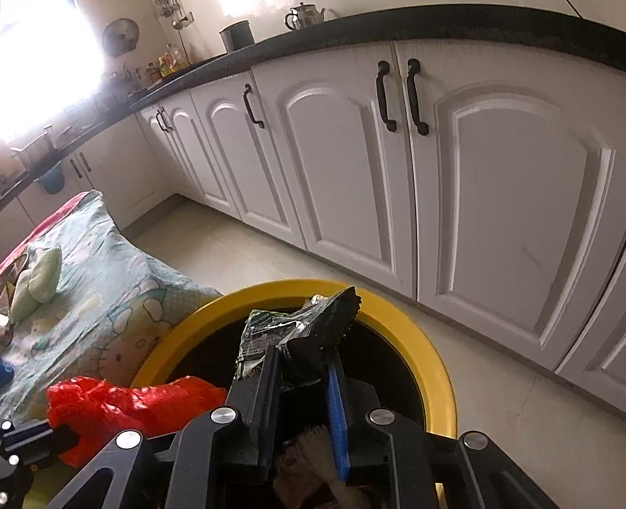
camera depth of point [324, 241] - 913 millimeters.
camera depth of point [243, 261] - 1209 millimeters.
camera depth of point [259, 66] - 620 millimeters.
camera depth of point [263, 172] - 909 millimeters.
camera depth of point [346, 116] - 558 millimeters.
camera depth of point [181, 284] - 311 millimeters.
